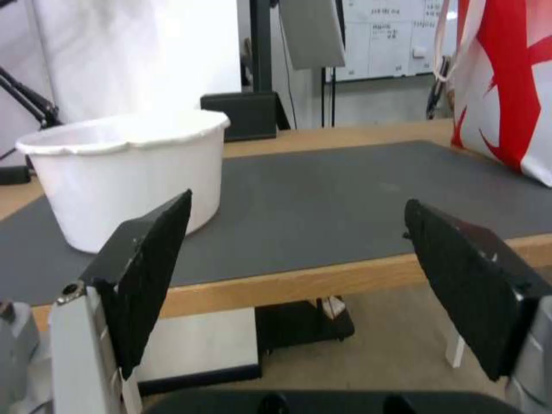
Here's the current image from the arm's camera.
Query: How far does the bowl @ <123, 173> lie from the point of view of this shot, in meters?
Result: 0.274 m
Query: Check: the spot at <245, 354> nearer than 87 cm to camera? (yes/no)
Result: No
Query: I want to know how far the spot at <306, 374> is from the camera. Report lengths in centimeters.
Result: 117.5 cm
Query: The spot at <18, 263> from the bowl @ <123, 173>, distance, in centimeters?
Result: 15.4 cm
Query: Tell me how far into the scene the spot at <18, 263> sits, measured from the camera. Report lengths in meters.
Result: 0.304 m
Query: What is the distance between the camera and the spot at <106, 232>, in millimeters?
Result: 296 mm
